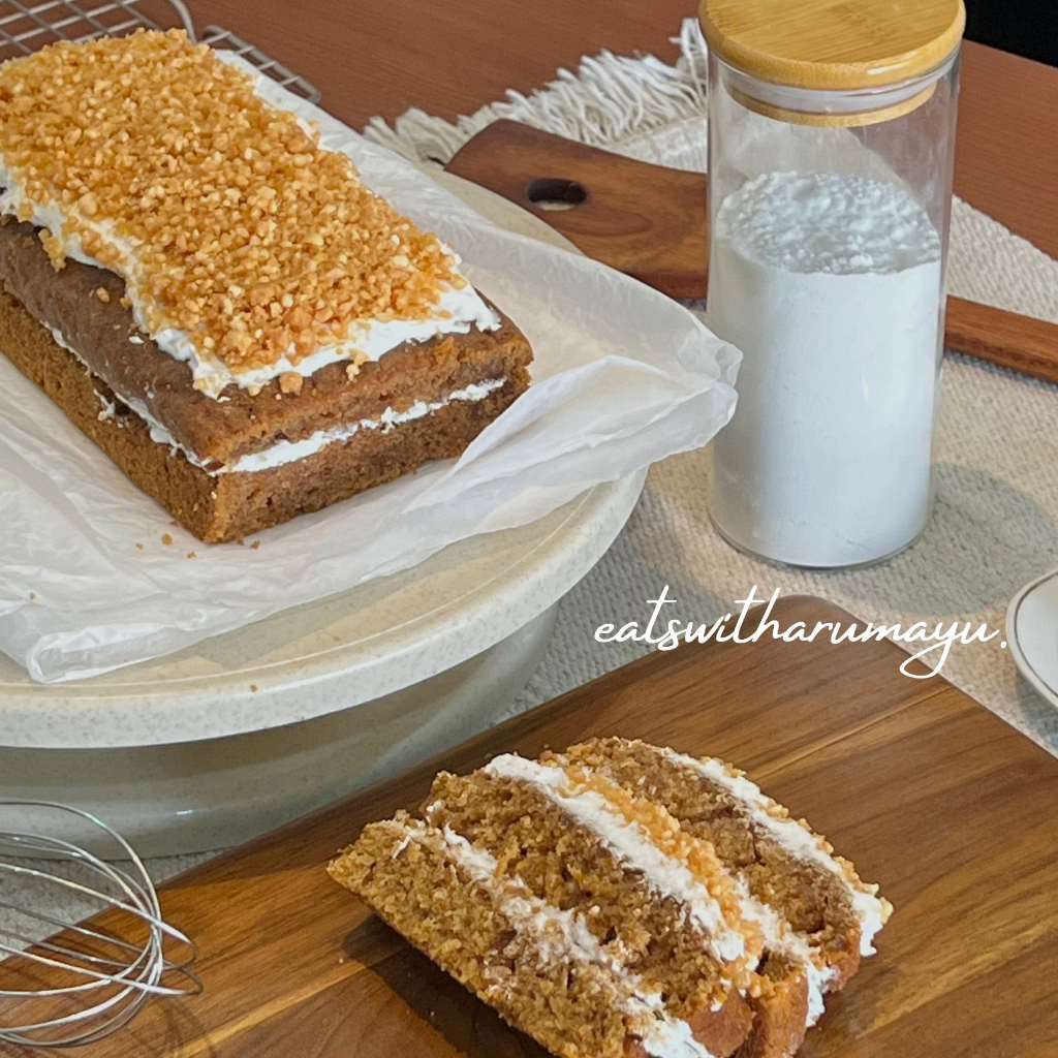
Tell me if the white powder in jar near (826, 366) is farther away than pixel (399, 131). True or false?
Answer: false
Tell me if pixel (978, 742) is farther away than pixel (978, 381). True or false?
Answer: false
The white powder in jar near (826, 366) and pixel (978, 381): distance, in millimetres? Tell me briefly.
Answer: Roughly 120mm in a straight line.
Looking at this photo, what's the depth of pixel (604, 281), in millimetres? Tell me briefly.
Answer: It's 789mm away.
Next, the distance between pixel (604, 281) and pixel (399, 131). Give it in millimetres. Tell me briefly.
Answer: They're about 212mm apart.
